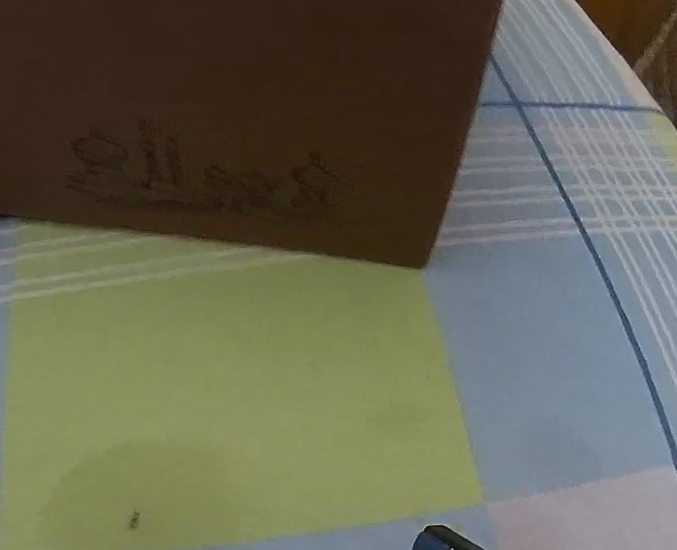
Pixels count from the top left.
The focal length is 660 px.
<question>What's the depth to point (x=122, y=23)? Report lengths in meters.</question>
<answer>0.167 meters</answer>
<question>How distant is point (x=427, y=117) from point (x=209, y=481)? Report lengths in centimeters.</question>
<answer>12.4 centimeters</answer>
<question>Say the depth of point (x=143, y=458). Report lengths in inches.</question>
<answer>7.6 inches</answer>
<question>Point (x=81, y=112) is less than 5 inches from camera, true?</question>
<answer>no</answer>
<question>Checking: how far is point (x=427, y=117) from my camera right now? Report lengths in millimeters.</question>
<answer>187 millimeters</answer>
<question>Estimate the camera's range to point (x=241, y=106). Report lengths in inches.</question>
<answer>7.5 inches</answer>
